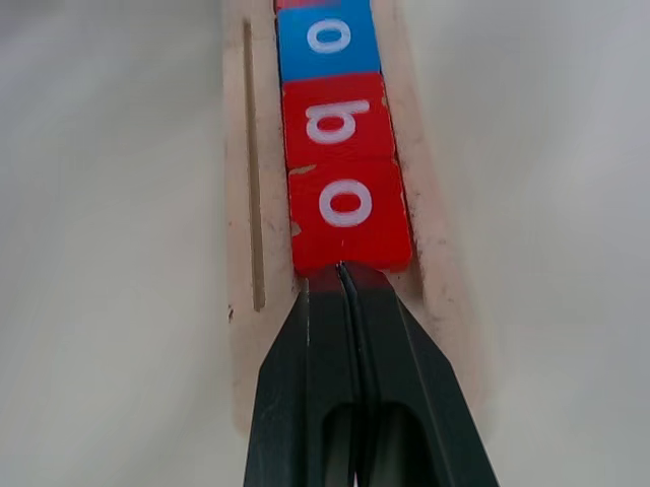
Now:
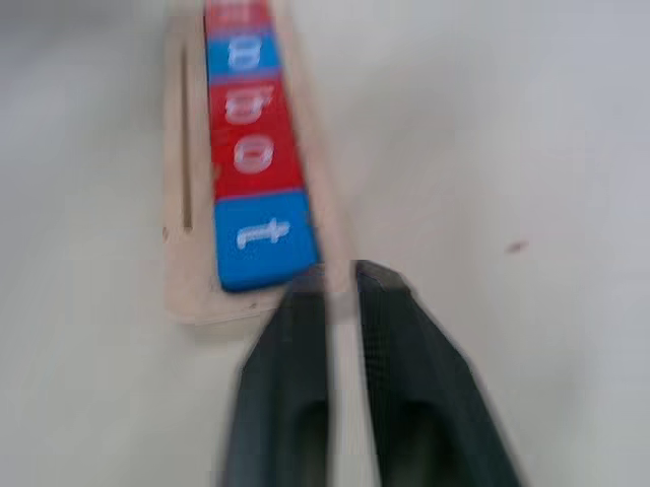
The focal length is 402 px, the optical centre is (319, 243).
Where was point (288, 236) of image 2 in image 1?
moved
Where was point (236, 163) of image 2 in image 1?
moved
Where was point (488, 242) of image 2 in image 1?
[619, 302]
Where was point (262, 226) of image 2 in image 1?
moved
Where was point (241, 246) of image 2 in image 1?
moved
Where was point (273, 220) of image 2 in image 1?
moved
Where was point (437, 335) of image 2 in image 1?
on the gripper
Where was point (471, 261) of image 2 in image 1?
[596, 328]
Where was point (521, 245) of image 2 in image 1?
out of view
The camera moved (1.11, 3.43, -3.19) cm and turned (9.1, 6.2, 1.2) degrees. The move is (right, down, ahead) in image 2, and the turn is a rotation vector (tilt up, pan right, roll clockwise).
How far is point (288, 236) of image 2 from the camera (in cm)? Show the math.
Same point in image 1: it moved, so can't triangulate
Depth by eye ≈ 12.8 cm
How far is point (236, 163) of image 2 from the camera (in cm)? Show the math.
Same point in image 1: it moved, so can't triangulate
Depth by eye ≈ 14.4 cm
